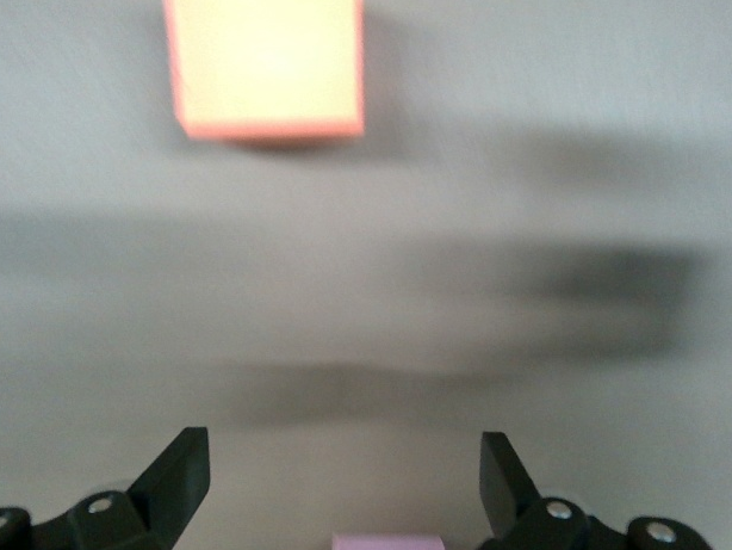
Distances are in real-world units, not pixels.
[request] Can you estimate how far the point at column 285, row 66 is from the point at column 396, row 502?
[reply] They're about 22.5cm apart.
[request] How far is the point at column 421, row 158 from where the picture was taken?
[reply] Depth: 22.0cm.
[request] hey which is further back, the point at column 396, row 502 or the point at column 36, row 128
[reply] The more distant is the point at column 396, row 502.
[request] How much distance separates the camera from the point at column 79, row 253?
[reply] 21.9cm.
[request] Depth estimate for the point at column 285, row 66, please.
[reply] About 15.3cm from the camera.
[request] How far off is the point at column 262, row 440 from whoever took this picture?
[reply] Approximately 24.3cm.
